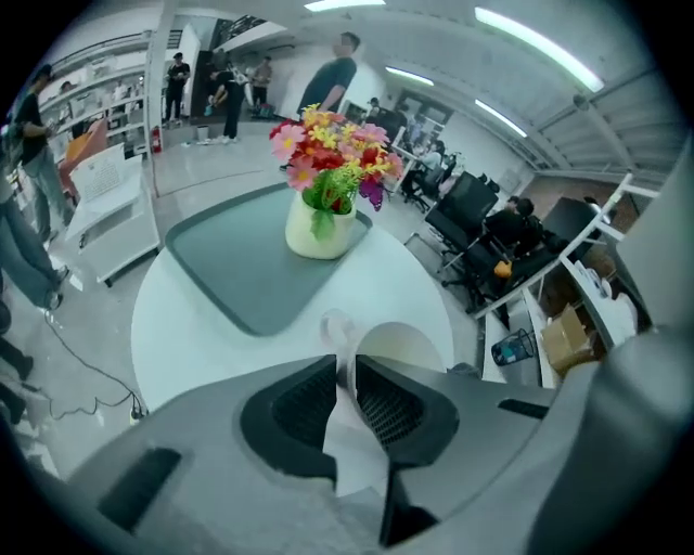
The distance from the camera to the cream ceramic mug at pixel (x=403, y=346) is 125 mm.
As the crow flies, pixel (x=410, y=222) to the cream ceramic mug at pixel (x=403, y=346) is 2298 mm.
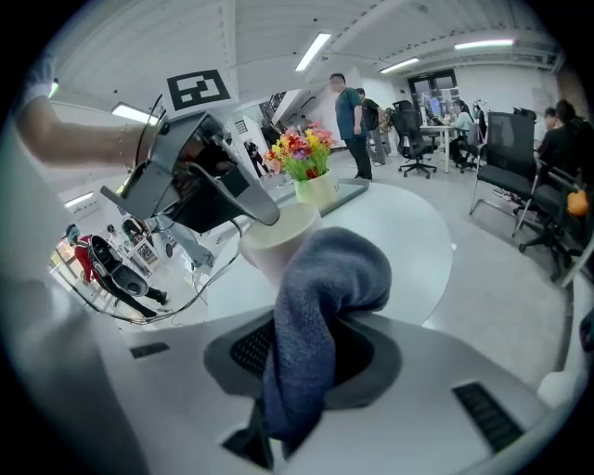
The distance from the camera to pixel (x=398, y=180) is 1771 mm.
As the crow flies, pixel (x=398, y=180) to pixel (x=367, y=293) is 2362 mm.
